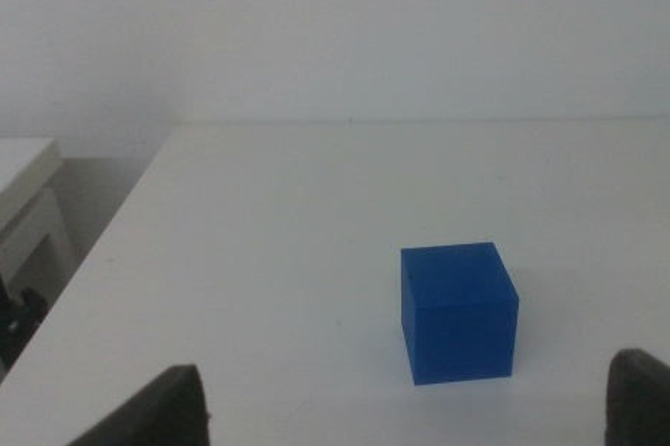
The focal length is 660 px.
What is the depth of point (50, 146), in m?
0.603
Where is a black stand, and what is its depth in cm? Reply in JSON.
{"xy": [10, 318], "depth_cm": 46.6}
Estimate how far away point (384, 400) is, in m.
0.328
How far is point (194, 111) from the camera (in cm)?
63.6
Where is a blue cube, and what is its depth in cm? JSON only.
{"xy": [459, 301], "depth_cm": 30.7}
